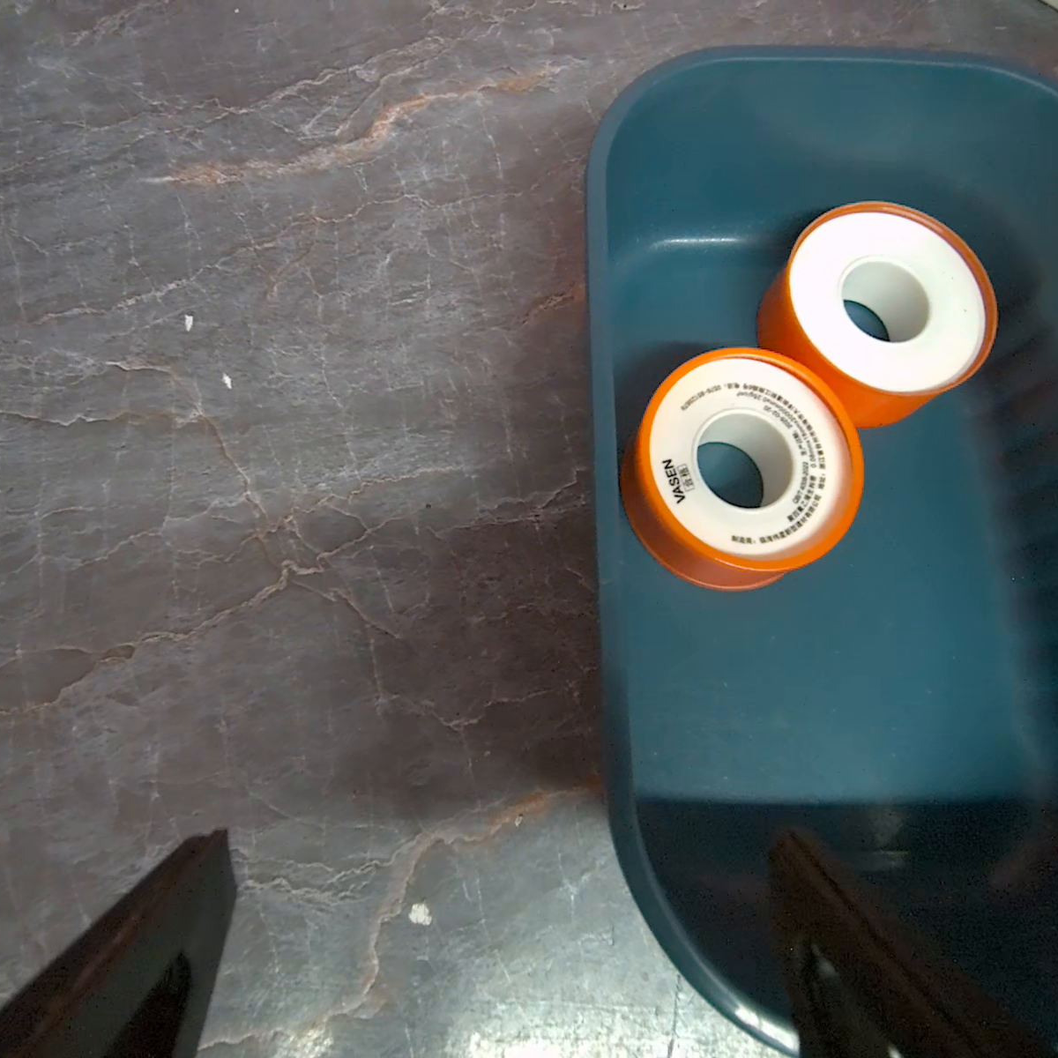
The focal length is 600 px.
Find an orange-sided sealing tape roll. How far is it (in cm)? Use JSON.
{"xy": [875, 255], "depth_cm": 20.6}
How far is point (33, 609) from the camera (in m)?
0.199
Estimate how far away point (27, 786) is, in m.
0.185
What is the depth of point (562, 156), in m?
0.251
